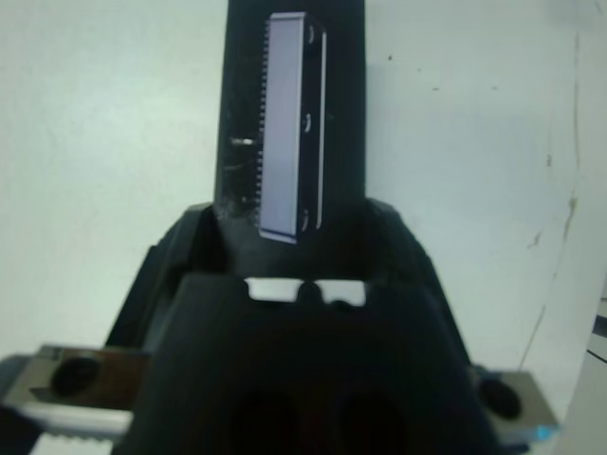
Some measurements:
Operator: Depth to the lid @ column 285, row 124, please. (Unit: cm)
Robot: 9.5 cm
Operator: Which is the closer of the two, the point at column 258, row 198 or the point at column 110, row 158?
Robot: the point at column 258, row 198
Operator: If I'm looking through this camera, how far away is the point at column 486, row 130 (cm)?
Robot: 16.5 cm
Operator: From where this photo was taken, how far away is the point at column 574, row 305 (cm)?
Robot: 18.5 cm
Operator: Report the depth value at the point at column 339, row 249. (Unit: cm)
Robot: 9.9 cm
